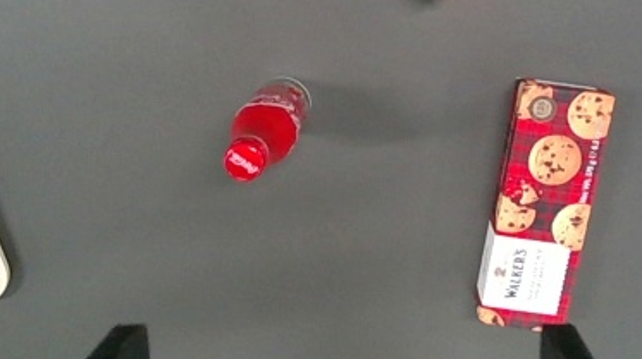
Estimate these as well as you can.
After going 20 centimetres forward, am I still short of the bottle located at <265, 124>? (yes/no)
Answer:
Yes.
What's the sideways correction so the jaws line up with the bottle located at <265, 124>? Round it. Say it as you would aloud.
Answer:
Left: eight centimetres.
